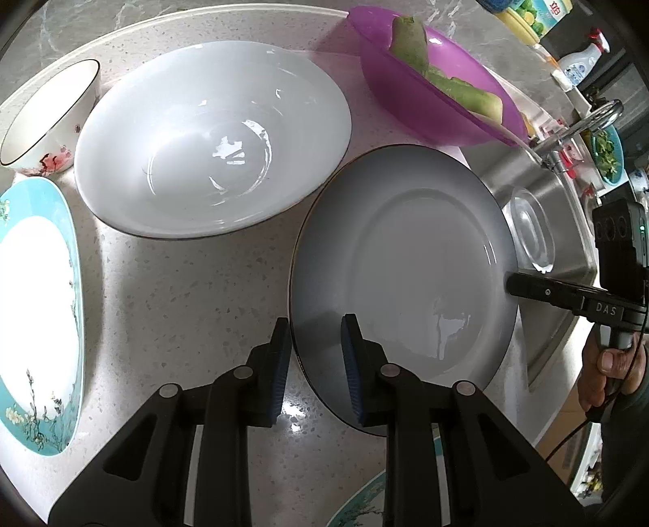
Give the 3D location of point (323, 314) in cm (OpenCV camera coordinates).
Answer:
(0.2, 2.4, 11.9)

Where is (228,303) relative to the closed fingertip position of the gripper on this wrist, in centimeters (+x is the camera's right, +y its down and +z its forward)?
(-5.8, -1.1, 2.2)

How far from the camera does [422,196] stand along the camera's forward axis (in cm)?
14.0

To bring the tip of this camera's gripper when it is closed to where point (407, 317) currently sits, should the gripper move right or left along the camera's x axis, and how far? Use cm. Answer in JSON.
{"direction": "right", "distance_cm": 5.1}

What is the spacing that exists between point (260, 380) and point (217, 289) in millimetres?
98

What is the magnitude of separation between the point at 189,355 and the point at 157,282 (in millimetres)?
51

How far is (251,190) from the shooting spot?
0.17 m

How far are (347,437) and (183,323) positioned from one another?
0.14 meters

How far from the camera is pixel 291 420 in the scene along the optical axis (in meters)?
0.14

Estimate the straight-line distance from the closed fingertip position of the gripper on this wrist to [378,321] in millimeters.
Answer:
32

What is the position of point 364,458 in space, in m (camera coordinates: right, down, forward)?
(0.033, 0.145, 0.147)

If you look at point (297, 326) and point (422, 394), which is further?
point (297, 326)

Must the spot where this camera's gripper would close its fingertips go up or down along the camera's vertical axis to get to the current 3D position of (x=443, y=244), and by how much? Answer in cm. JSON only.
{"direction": "up", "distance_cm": 4.8}

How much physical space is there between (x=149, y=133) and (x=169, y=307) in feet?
0.45

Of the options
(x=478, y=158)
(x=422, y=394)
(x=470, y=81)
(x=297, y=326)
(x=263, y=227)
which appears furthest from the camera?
(x=478, y=158)

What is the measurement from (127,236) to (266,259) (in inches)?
4.20

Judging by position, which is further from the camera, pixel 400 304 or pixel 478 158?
pixel 478 158

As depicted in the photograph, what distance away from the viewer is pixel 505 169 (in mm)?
596

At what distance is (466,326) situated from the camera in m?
0.15

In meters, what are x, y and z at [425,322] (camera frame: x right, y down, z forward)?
(0.064, 0.035, 0.142)

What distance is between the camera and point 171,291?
0.14 metres

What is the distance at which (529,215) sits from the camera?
714 mm

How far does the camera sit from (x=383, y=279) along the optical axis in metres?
0.14

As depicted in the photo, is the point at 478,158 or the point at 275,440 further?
the point at 478,158

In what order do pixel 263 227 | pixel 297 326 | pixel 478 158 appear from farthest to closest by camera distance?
pixel 478 158
pixel 263 227
pixel 297 326

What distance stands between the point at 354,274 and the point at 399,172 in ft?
0.20

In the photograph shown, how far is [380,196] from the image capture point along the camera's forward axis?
5.13 inches
